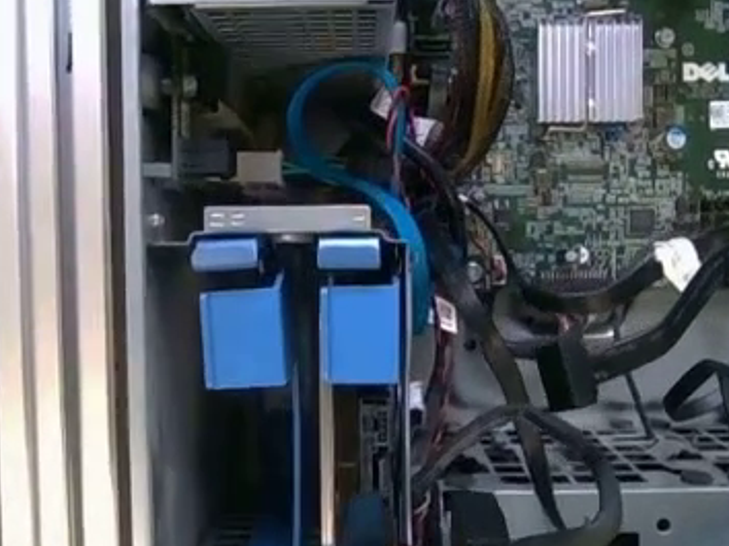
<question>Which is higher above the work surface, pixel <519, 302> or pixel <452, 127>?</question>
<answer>pixel <452, 127></answer>
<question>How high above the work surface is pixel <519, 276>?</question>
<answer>roughly 1.7 cm</answer>
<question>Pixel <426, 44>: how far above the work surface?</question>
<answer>roughly 2.2 cm</answer>
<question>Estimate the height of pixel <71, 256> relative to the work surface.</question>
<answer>roughly 0.0 cm</answer>
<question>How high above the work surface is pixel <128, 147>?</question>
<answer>roughly 16.4 cm</answer>
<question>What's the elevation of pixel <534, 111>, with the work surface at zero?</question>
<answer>roughly 1.6 cm</answer>
